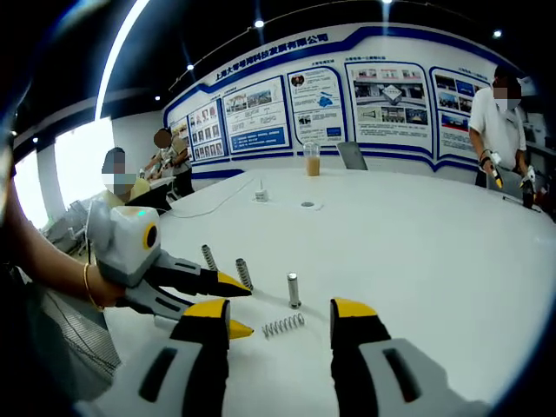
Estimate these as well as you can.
<question>distance camera the spot at (277, 222)
(in meters)</question>
<answer>0.48</answer>
<question>Can you tell me whether the spot at (393, 132) or the bare pin at (294, 289) is closer to the camera?</question>
<answer>bare pin at (294, 289)</answer>
<question>Compare the depth of the spot at (242, 127) and the spot at (418, 268). Which is farther?</question>
<answer>spot at (242, 127)</answer>
<question>What's the straight distance from the spot at (418, 268) over to the bare pin at (294, 289) (meters)?</question>
<answer>0.23</answer>
<question>If you measured from the camera, would the spot at (204, 157) or the spot at (294, 94) be closer?</question>
<answer>spot at (294, 94)</answer>
